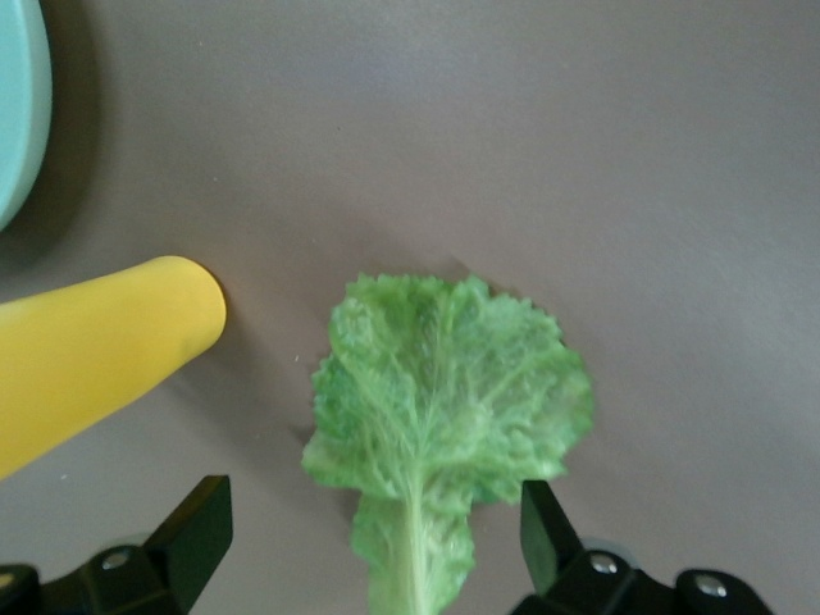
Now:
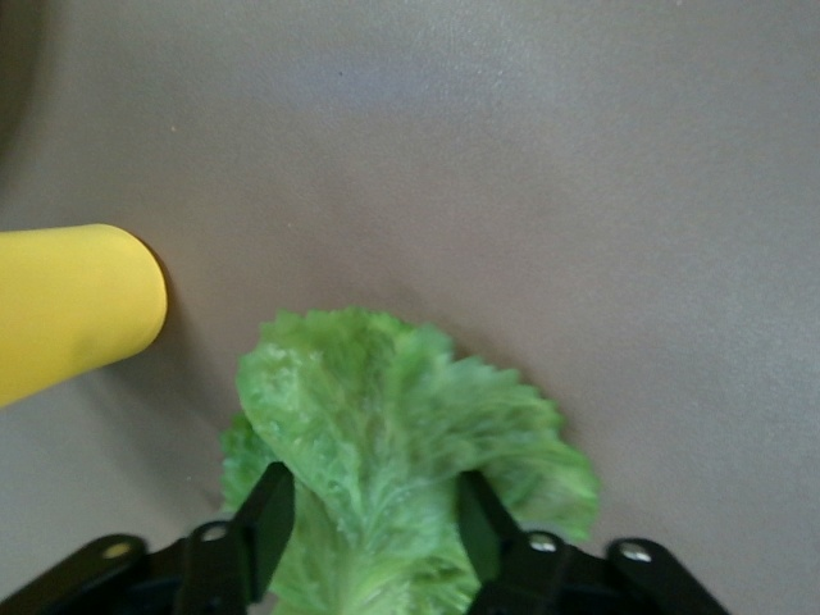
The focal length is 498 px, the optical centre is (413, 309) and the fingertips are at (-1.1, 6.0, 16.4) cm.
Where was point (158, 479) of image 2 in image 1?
[232, 441]
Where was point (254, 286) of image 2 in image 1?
[292, 286]
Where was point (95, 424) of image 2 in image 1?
[178, 408]
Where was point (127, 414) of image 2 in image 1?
[203, 396]
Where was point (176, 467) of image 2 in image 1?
[245, 430]
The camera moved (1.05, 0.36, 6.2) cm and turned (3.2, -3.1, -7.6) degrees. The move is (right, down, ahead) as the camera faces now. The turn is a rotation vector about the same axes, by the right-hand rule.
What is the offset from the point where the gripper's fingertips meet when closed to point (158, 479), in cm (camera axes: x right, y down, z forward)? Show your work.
Match in image 1: (232, 441)
Lens distortion: small
With the camera's turn undone = (232, 441) rotated by (-3.2, 3.1, 7.6) degrees = (242, 445)
Disparity in x = 242 - 158 = 84 px
Pixels from centre = 242 - 413 = -171 px
Depth = (focal length * move right - pixels from centre * move ahead) / disparity = (498 * 1.05 - (-171) * 6.2) / 84 = (522.9 - (-1060.2)) / 84 = 1583.1 / 84 = 18.8 cm
Right of the camera = (x - centre x) * depth / focal length = (158 - 413) * 18.8 / 498 = -9.6 cm
Down from the camera = (y - centre y) * depth / focal length = (479 - 309) * 18.8 / 498 = 6.4 cm
Offset = (right, down, depth) - fingertips = (-9.6, 6.4, 18.8) - (-1.1, 6.0, 16.4) = (-8.5, 0.4, 2.4) cm
Between the fingers? no
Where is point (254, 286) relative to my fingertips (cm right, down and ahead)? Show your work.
Match in image 1: (292, 286)
Lens distortion: small
With the camera's turn undone = (292, 286) rotated by (-3.2, 3.1, 7.6) degrees = (323, 300)
Disparity in x = 323 - 254 = 69 px
Pixels from centre = 323 - 413 = -90 px
Depth = (focal length * move right - pixels from centre * move ahead) / disparity = (498 * 1.05 - (-90) * 6.2) / 69 = (522.9 - (-558)) / 69 = 1080.9 / 69 = 15.7 cm
Right of the camera = (x - centre x) * depth / focal length = (254 - 413) * 15.7 / 498 = -5.0 cm
Down from the camera = (y - centre y) * depth / focal length = (286 - 309) * 15.7 / 498 = -0.7 cm
Offset = (right, down, depth) - fingertips = (-5.0, -0.7, 15.7) - (-1.1, 6.0, 16.4) = (-3.9, -6.7, -0.7) cm
Between the fingers? no
